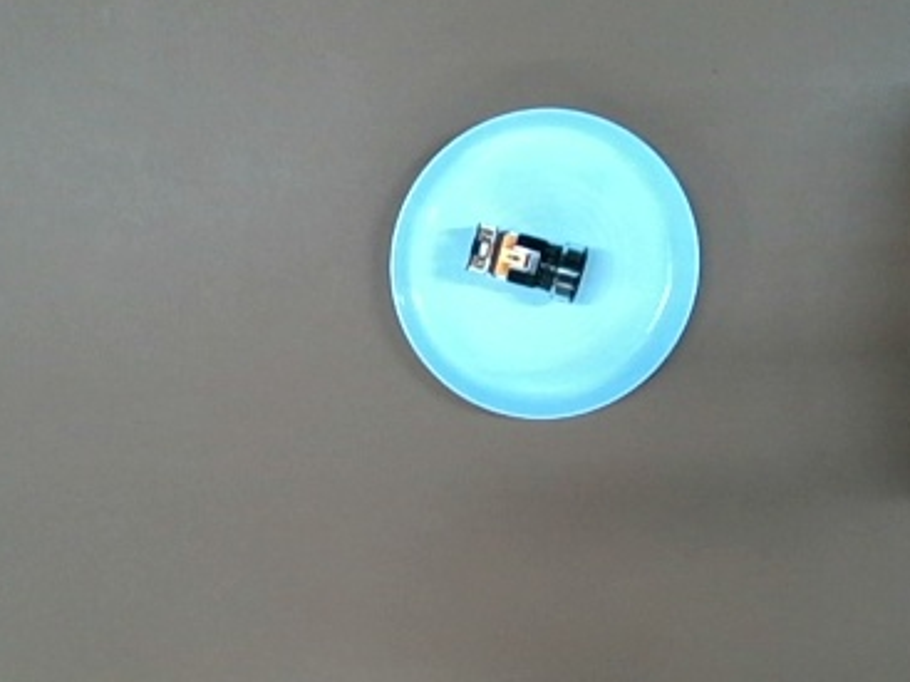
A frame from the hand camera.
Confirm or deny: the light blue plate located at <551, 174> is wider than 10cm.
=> Yes.
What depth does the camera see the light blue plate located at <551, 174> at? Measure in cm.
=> 58.3cm.
